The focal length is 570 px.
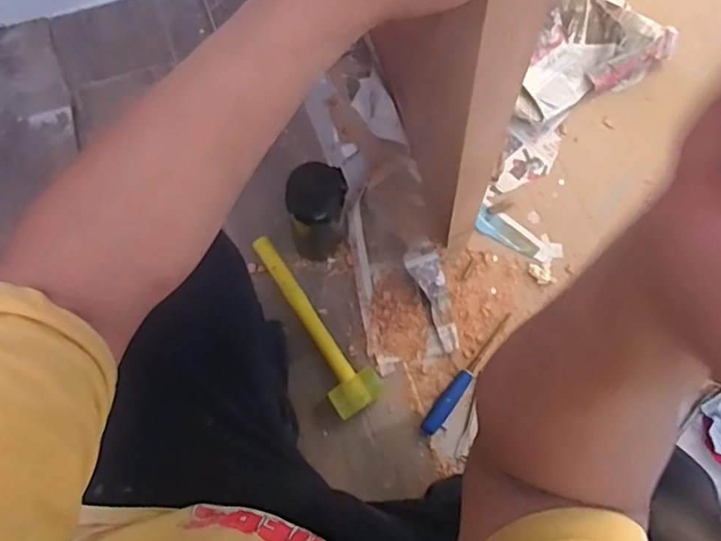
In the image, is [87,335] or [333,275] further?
[333,275]

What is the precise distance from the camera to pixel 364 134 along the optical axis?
99.3 centimetres

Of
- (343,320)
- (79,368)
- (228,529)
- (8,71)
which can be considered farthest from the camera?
(8,71)

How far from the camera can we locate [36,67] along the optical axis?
3.406ft

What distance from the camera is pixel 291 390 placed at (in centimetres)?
90.9

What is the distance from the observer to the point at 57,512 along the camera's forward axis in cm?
26.6

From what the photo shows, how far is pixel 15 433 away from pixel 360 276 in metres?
0.712

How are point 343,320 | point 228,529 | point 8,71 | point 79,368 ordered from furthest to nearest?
point 8,71
point 343,320
point 228,529
point 79,368

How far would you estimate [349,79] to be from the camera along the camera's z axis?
99.6 centimetres

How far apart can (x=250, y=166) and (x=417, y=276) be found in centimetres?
61.2

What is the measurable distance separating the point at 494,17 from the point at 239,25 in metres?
0.142

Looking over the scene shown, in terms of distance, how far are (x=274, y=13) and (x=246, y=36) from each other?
0.018 meters

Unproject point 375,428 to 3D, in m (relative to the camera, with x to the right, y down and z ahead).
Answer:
(0.023, 0.245, 0.889)

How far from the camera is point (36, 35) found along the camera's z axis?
1.033 m

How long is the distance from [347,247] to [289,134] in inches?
8.83

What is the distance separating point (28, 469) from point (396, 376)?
0.693m

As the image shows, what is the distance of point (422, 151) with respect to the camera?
0.959m

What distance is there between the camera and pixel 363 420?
2.924 ft

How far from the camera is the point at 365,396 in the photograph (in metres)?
0.859

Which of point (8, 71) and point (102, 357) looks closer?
point (102, 357)

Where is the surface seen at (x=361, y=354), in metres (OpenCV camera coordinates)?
(0.001, 0.135, 0.914)

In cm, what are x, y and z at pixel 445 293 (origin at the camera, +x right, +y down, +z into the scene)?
(13.7, 3.6, 92.1)
